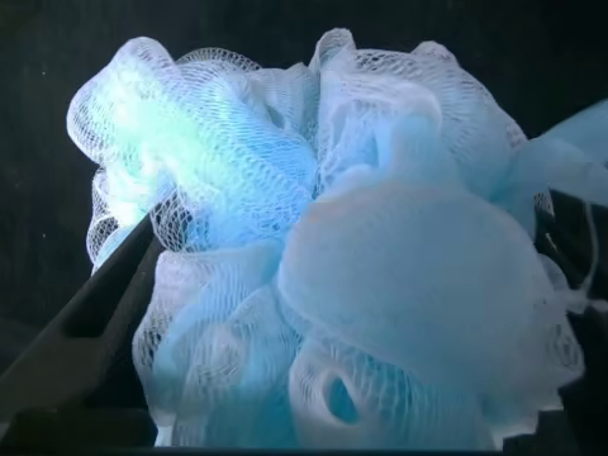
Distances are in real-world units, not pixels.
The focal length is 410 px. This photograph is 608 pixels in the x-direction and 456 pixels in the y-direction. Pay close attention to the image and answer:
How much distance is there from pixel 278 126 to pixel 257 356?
53 millimetres

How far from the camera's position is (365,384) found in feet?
0.257

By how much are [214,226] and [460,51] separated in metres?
0.091

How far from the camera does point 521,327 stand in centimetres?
7.8

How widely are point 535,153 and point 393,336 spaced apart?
60 mm

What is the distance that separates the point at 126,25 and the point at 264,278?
0.098 meters

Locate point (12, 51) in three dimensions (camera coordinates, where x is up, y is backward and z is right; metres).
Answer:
(0.059, -0.140, -0.097)

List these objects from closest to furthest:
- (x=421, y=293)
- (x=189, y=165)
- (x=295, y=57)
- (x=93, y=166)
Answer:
(x=421, y=293) < (x=189, y=165) < (x=295, y=57) < (x=93, y=166)

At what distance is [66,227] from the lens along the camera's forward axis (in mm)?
167

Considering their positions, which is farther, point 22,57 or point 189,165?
point 22,57

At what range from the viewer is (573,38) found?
118mm

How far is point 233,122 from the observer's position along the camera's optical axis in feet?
0.316

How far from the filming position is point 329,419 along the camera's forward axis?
7.8cm

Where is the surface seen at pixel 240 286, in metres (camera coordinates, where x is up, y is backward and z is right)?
(-0.013, -0.092, -0.014)

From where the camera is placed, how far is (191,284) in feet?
0.305

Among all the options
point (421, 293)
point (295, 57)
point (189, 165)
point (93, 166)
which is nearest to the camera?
point (421, 293)

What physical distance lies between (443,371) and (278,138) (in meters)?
0.061

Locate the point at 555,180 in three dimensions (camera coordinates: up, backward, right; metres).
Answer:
(0.012, -0.099, 0.062)

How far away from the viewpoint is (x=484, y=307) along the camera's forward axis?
3.03 inches

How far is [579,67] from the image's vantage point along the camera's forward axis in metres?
0.121

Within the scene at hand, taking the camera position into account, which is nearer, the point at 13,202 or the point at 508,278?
the point at 508,278

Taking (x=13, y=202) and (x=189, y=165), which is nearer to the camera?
(x=189, y=165)
